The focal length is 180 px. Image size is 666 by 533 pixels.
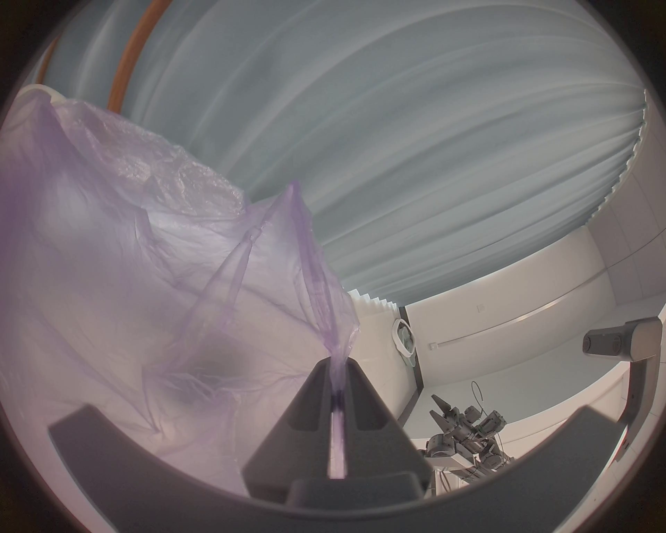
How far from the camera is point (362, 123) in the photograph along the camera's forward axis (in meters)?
0.339

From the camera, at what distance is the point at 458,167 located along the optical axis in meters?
0.411

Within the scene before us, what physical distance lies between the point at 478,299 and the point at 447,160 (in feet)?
6.006

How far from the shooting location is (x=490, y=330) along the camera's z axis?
145.4 cm

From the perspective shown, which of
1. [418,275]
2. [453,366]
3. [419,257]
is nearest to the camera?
[419,257]

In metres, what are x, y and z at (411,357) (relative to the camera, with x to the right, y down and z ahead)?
(0.856, 0.982, 1.715)

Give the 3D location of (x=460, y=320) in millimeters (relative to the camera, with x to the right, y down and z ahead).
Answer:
(1402, 582, 1661)

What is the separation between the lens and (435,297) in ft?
6.083

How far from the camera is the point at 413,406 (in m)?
1.328

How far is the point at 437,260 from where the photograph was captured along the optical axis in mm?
971

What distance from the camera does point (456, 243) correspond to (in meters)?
0.798

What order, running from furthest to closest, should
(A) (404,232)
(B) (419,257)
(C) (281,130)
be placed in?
(B) (419,257) → (A) (404,232) → (C) (281,130)

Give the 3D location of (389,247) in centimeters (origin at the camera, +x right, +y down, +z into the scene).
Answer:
(25.0, -8.5, 77.3)

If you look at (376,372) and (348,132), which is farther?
(376,372)

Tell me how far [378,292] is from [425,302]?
2.955 ft

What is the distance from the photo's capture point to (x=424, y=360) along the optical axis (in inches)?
70.87

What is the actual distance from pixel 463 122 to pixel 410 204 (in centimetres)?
29.6

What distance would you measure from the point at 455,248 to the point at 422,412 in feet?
4.594

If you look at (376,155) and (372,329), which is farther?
(372,329)

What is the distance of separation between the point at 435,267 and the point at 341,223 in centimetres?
82.1

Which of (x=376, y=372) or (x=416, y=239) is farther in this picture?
(x=376, y=372)

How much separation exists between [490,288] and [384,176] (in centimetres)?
191.8

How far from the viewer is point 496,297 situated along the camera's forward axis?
147.7cm
